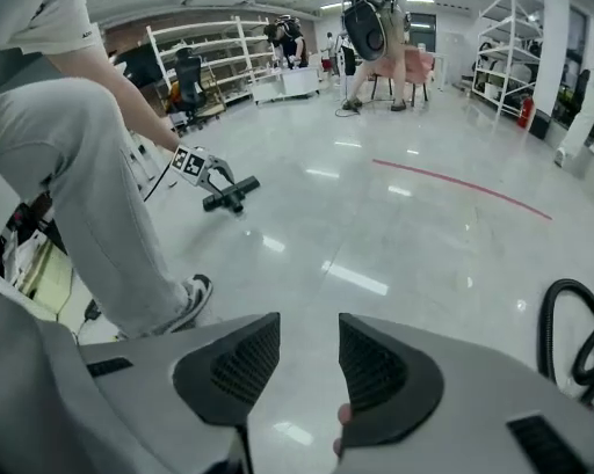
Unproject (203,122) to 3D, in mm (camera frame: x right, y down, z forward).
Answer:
(-1582, -1894, 2422)

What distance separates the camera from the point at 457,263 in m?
0.361

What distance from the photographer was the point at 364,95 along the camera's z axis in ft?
5.972

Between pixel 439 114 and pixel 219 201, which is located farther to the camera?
pixel 439 114

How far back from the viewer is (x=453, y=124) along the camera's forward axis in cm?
96.6

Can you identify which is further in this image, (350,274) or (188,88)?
(188,88)

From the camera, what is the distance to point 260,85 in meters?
2.195

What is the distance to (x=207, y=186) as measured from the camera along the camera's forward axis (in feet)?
1.639

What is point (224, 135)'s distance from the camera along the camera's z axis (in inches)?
58.39

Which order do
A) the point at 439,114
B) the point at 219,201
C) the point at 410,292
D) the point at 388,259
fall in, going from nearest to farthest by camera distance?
the point at 410,292, the point at 388,259, the point at 219,201, the point at 439,114

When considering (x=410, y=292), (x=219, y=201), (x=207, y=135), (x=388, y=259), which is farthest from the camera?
(x=207, y=135)

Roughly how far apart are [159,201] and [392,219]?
1.178m

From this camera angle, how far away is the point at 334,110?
140.6cm

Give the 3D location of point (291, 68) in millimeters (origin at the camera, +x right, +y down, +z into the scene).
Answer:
(-101, -2367, 1882)

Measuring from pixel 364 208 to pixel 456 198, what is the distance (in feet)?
1.203

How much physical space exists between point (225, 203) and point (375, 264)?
589mm

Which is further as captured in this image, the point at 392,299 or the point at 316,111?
the point at 316,111

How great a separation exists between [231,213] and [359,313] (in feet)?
1.806

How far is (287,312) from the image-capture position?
385mm

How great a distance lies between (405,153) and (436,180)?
0.806ft

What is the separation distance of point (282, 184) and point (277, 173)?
0.107 metres

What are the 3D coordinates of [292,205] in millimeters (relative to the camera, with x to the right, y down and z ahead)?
(-15, -111, 613)

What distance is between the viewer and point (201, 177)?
0.459 metres
